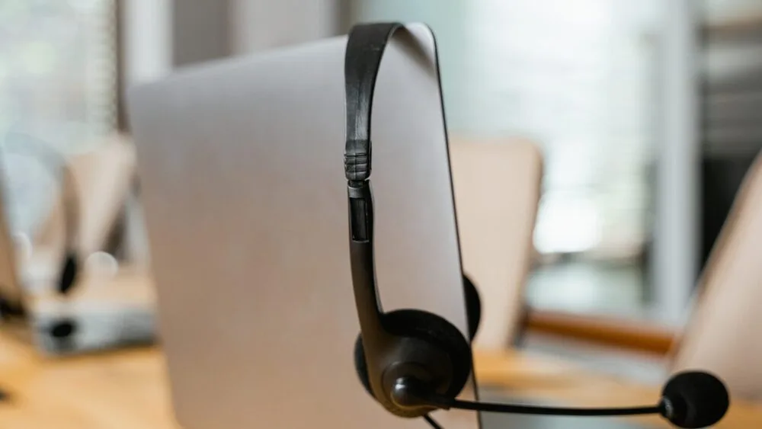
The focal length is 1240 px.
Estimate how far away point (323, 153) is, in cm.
64.6
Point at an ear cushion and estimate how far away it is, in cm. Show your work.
Position in the image: (426, 334)
Endpoints: (359, 335), (470, 350)
Apparent size = √((470 - 359)² + (350 - 335)²) = 112 px
Actual size ≈ 5.5 cm
Depth = focal length · actual size / apparent size = 1240 · 5.5 / 112 = 60.9 cm
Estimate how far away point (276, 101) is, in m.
0.668
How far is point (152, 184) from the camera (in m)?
0.767
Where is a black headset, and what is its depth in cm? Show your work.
Position in the image: (399, 328)
Endpoints: (350, 32), (421, 413)
Apparent size = √((421 - 350)² + (413 - 32)²) = 388 px
Actual size ≈ 18.9 cm
Depth = focal length · actual size / apparent size = 1240 · 18.9 / 388 = 60.4 cm
